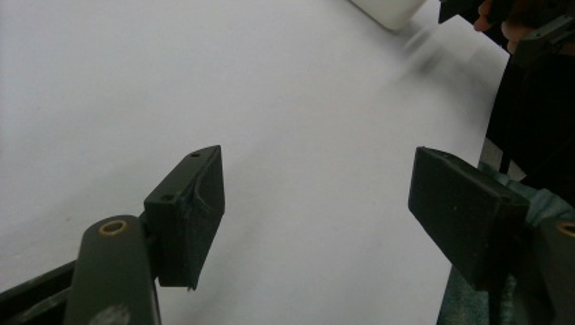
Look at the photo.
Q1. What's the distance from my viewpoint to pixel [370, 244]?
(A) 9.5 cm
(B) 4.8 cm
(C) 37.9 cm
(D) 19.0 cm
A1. (D)

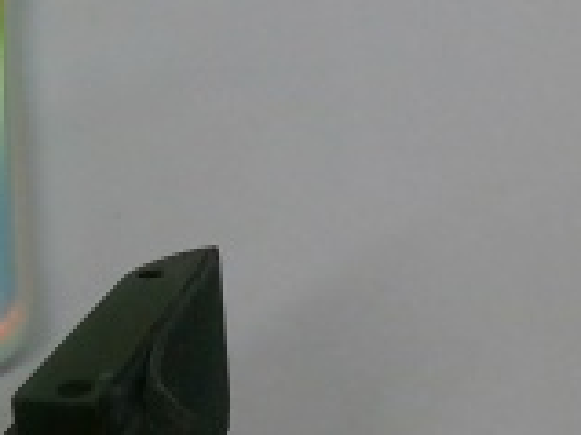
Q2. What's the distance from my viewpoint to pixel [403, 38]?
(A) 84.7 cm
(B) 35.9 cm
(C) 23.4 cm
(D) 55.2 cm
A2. (C)

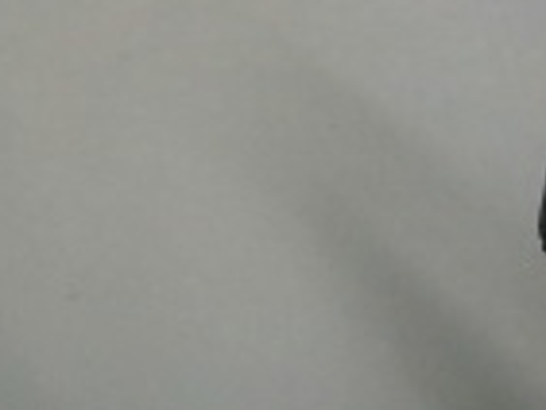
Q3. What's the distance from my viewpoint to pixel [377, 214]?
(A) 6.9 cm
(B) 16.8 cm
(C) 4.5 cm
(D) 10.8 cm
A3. (B)

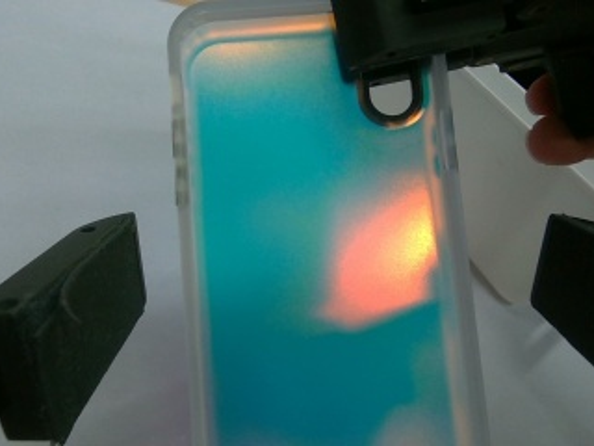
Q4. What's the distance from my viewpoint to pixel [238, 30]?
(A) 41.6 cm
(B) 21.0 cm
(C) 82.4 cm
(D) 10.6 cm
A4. (D)

